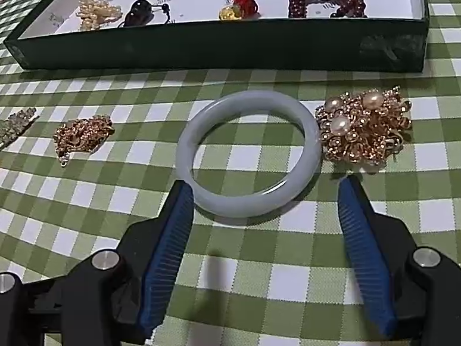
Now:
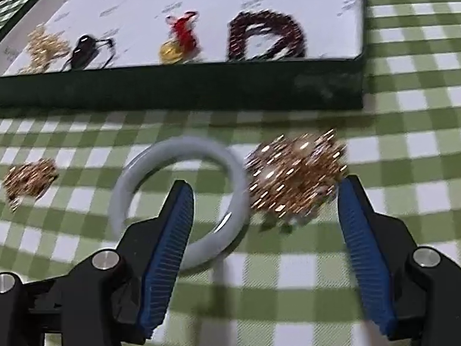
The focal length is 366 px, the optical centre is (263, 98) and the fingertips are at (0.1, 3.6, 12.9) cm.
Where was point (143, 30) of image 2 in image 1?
out of view
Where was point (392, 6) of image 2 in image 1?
out of view
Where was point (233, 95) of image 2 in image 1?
[297, 54]
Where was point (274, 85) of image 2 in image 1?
[338, 44]
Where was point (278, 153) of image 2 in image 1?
[348, 105]
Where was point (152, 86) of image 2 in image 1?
[214, 44]
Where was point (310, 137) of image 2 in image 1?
[377, 92]
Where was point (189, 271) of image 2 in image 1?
[259, 218]
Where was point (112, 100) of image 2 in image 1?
[170, 60]
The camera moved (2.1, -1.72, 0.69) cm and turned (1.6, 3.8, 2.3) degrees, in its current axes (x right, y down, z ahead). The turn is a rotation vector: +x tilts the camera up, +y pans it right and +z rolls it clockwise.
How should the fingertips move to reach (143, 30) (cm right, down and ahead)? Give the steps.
Match in image 1: out of view, so can't triangulate
Depth by eye: about 27.9 cm
Right of the camera: about -9.6 cm
Down from the camera: about -5.5 cm
Offset = (right, down, depth) - fingertips = (-9.6, -5.5, 27.9) - (0.1, 3.6, 12.9) = (-9.7, -9.1, 15.0) cm
Would closing now pinch that exact spot? no
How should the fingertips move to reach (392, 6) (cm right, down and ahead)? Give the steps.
Match in image 1: out of view, so can't triangulate
Depth by eye: about 24.1 cm
Right of the camera: about 9.1 cm
Down from the camera: about -6.5 cm
Offset = (right, down, depth) - fingertips = (9.1, -6.5, 24.1) - (0.1, 3.6, 12.9) = (9.0, -10.1, 11.2) cm
Would closing now pinch that exact spot? no
